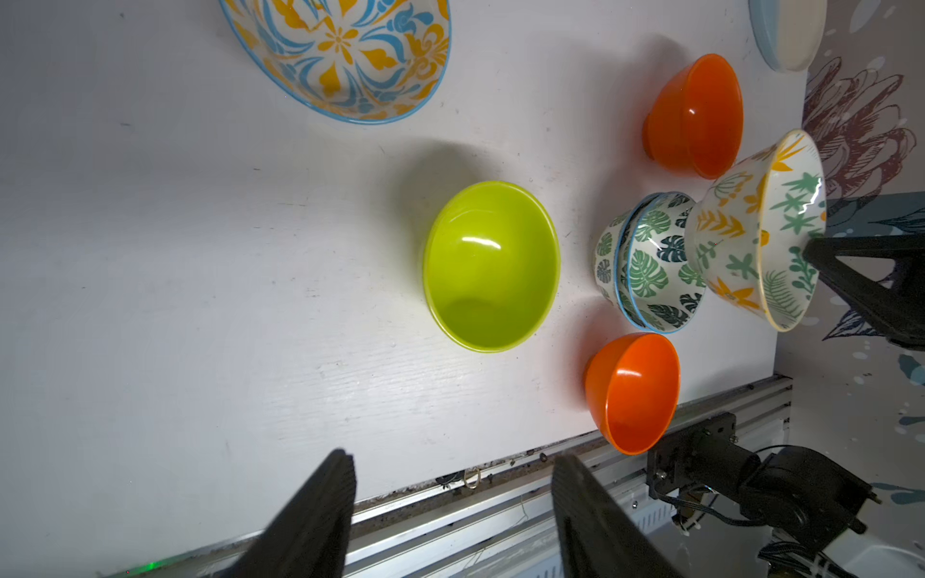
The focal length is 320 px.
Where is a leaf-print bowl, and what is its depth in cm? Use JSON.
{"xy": [759, 215], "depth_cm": 18.8}
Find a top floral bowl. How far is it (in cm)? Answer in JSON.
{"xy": [358, 57], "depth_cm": 22.1}
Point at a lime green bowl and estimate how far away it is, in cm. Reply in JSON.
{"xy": [493, 242], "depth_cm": 26.4}
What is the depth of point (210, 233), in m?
0.20
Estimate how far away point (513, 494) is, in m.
0.32
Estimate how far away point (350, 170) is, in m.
0.23
